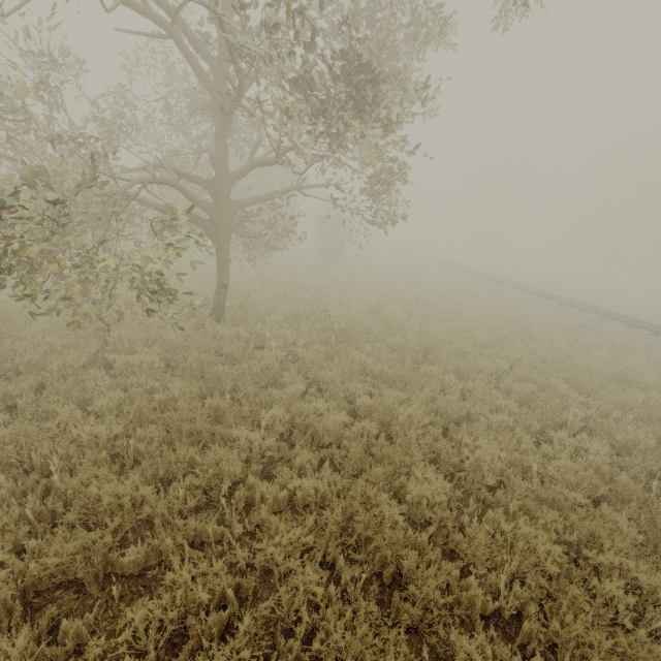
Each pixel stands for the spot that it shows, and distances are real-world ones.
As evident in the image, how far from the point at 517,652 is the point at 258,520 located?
2.77 metres

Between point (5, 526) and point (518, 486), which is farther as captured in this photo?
point (518, 486)

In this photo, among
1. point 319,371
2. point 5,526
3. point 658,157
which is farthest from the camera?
point 658,157

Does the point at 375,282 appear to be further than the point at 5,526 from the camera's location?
Yes

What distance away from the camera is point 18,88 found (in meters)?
4.93

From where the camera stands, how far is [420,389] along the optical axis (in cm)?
783

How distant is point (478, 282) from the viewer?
24.3 m

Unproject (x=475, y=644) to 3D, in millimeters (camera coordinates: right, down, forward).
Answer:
(1300, 2818, 2961)

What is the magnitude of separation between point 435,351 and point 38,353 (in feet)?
30.9

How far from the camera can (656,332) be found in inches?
600

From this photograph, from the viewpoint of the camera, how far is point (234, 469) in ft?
13.5

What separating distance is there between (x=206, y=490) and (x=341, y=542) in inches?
76.1

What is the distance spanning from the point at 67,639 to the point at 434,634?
3.27 metres

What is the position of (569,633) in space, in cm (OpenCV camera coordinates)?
(220, 279, 304)

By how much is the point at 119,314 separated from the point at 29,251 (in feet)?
8.02

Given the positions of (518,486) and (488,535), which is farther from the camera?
(518,486)

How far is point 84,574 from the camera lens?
119 inches

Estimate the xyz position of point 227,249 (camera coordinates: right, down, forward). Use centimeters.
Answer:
(-284, -224, 914)

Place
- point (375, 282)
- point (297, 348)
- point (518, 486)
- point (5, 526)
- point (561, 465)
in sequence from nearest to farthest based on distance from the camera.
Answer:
1. point (5, 526)
2. point (518, 486)
3. point (561, 465)
4. point (297, 348)
5. point (375, 282)

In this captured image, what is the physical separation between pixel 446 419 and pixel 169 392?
5420 millimetres

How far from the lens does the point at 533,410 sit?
298 inches
